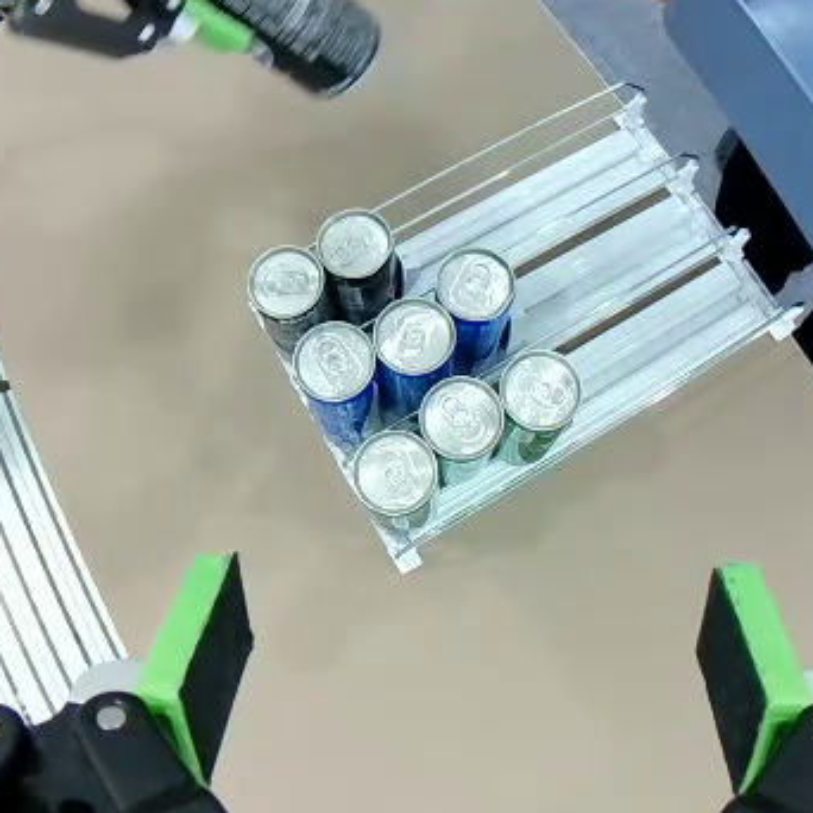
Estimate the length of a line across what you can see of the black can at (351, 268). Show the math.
True size ≈ 4.8 cm
Endpoints: (328, 277), (395, 252)
Size in pixels = √((395 − 328)² + (277 − 252)²) = 72 px
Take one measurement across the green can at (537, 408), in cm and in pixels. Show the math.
True size ≈ 4.4 cm
Endpoints: (504, 407), (575, 410)
Size in pixels = √((575 − 504)² + (410 − 407)²) = 71 px
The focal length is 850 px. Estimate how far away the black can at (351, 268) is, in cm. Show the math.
Distance from the camera = focal length × true size / size in pixels = 850 × 4.8 / 72 = 56.7 cm
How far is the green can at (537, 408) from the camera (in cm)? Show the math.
Distance from the camera = focal length × true size / size in pixels = 850 × 4.4 / 71 = 52.7 cm
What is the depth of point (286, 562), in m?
0.624
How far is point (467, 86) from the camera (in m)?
0.756
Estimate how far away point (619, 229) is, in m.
0.709
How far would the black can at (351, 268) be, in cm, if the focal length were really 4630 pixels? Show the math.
Distance from the camera = focal length × true size / size in pixels = 4630 × 4.8 / 72 = 308.7 cm
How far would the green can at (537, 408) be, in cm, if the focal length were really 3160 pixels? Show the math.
Distance from the camera = focal length × true size / size in pixels = 3160 × 4.4 / 71 = 195.8 cm
